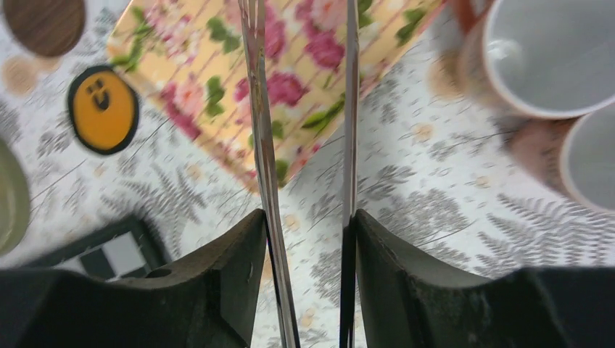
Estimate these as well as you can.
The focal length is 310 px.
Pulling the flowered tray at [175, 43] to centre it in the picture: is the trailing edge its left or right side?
left
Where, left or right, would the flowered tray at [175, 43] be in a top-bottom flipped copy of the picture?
left
